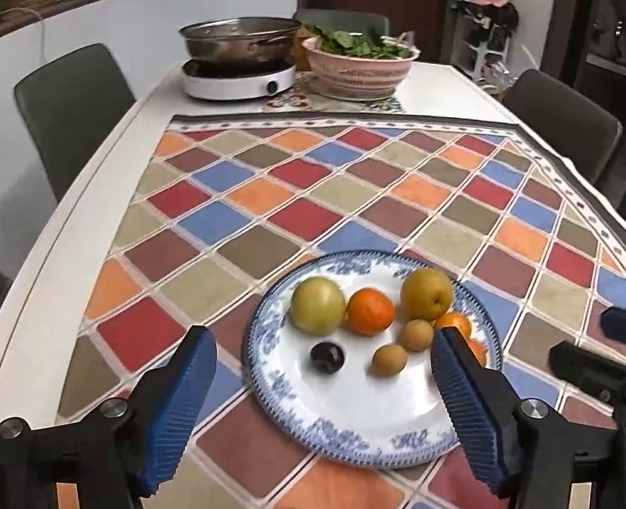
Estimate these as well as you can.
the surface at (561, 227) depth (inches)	18.4
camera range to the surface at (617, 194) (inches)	50.8
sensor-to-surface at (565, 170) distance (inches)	23.6
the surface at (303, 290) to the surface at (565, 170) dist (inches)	23.2
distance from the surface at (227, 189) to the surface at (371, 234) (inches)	7.9
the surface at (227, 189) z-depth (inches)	19.5
